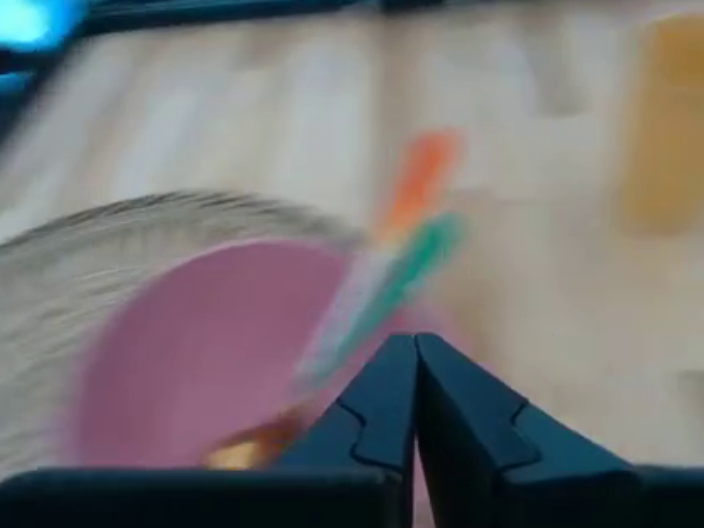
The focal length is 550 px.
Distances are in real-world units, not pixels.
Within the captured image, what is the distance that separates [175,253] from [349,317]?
0.575 ft

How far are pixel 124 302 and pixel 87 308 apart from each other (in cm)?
11.5

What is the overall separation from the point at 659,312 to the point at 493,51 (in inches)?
12.07

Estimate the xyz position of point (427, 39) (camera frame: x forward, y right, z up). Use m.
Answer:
(0.530, 0.073, 0.218)

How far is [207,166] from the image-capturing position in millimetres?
434

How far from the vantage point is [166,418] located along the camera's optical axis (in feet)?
0.86

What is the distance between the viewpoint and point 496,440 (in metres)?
0.06

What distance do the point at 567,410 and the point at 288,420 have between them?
135 millimetres

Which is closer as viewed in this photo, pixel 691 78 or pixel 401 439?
pixel 401 439

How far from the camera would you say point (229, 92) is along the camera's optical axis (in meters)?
0.51

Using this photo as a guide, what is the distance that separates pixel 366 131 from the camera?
441 millimetres

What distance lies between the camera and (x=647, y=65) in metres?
0.27

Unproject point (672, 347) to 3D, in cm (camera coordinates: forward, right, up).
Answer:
(27.9, 16.7, -4.4)

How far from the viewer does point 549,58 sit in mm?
483

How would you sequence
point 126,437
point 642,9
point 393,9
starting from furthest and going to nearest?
1. point 393,9
2. point 642,9
3. point 126,437

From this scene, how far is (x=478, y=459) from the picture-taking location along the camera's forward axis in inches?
2.54

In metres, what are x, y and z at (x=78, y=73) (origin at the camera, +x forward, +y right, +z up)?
(0.570, -0.282, 0.197)

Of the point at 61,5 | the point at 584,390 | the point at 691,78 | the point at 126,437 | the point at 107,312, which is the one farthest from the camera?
the point at 61,5

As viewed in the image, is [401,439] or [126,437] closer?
[401,439]

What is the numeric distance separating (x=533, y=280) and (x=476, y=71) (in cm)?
24.1

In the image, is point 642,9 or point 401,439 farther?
point 642,9

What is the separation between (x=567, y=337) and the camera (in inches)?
11.44

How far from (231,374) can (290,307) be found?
4.8 cm
